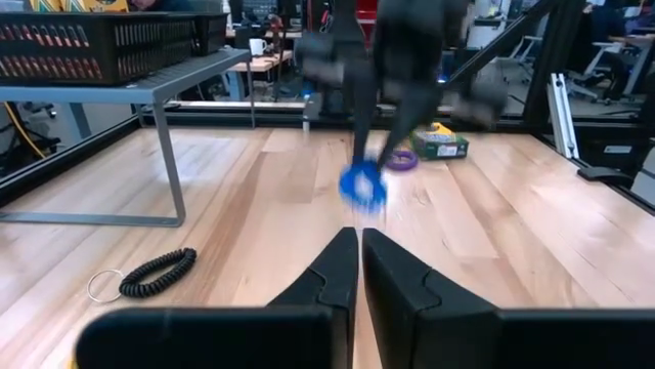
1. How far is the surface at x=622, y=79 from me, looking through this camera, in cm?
Roughly 361.0cm from the viewpoint.
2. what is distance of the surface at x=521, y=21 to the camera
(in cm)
Close to 51.7cm.
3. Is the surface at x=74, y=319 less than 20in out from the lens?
yes
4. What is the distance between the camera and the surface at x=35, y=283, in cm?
That's 26.4cm.
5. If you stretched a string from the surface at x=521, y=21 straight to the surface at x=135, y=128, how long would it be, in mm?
Close to 679mm.
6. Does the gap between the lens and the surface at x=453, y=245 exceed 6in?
yes
